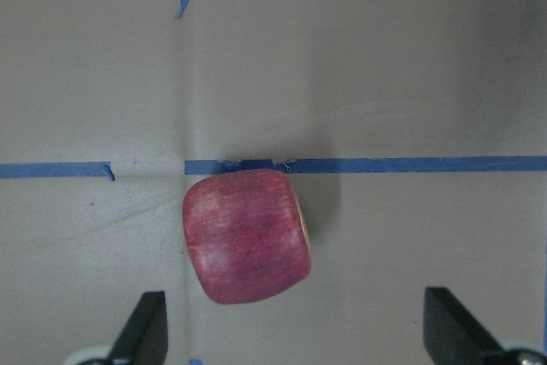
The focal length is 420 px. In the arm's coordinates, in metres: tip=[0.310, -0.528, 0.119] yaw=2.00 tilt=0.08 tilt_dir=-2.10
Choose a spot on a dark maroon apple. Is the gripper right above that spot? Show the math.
Dark maroon apple: pixel (247, 242)
Where the gripper would land: (290, 254)
Offset right in the picture ≈ -0.022 m
Offset up in the picture ≈ 0.008 m
Picture right, in the arm's axes = (cos(yaw), sin(yaw)) = (cos(2.00), sin(2.00)) = (-0.416, 0.909)
Picture up, in the arm's axes = (-sin(yaw), cos(yaw)) = (-0.909, -0.416)
Move = offset right × picture right + offset up × picture up = -0.022 × (-0.416, 0.909) + 0.008 × (-0.909, -0.416) = (0.002, -0.023) m
New position = tip + move = (0.310, -0.528) + (0.002, -0.023) = (0.312, -0.551) m
Length of the move = √(0.002² + (-0.023)²) = 0.023 m
Lined up (within 0.02 m)? 0.023 ≥ 0.02, so no
